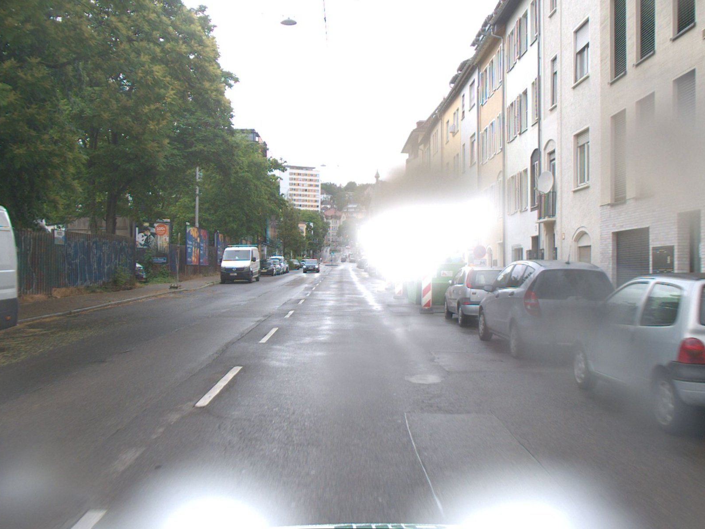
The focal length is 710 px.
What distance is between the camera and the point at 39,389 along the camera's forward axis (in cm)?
875

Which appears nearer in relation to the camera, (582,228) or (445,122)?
(582,228)

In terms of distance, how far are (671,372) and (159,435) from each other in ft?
15.8

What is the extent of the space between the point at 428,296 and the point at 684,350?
15.3m

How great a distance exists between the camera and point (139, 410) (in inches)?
296

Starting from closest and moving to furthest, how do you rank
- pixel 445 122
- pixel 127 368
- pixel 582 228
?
pixel 127 368 < pixel 582 228 < pixel 445 122

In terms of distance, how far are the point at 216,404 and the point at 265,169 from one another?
64.1 meters

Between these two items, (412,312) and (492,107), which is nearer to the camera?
(412,312)

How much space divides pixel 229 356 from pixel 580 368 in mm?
5379

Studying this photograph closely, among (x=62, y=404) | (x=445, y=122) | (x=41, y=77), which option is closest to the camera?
(x=62, y=404)

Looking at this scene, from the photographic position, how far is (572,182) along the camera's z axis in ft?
78.9

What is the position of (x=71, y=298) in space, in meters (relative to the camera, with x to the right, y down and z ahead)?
(-9.36, 1.09, 23.70)

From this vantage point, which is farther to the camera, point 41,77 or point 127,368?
point 41,77

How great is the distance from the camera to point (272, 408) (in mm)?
7543

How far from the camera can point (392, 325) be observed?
1721 centimetres

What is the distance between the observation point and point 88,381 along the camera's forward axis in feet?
30.4

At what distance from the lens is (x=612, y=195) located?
19957 mm

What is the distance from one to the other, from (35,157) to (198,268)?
110 feet

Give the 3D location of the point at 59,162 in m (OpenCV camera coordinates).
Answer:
(-7.88, -2.62, 19.15)

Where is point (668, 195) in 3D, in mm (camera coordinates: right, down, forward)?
(7315, -1513, 16444)

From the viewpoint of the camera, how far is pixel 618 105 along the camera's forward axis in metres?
19.5

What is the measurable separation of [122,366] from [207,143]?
19.4m

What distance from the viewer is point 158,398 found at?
26.5 ft
